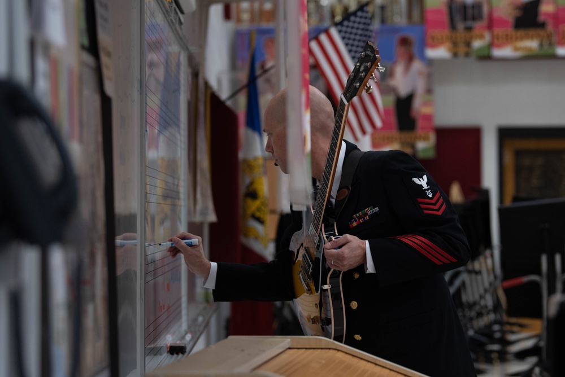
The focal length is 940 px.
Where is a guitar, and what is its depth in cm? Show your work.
Location: (315, 231)
Opposite edges: (308, 333), (369, 42)
Apparent span = √((369 − 308)² + (333 − 42)²) = 297 px
Physical span ≈ 89.4 cm
Depth = focal length × physical span / apparent span = 940 × 89.4 / 297 = 282.9 cm
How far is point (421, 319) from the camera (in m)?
2.793
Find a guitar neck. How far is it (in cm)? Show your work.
Location: (329, 166)
Opposite edges: (314, 234), (343, 96)
Apparent span = √((343 − 314)² + (234 − 96)²) = 141 px
Physical span ≈ 40.8 cm
Depth = focal length × physical span / apparent span = 940 × 40.8 / 141 = 272.0 cm
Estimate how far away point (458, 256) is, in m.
2.747
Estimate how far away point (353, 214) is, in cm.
285.0
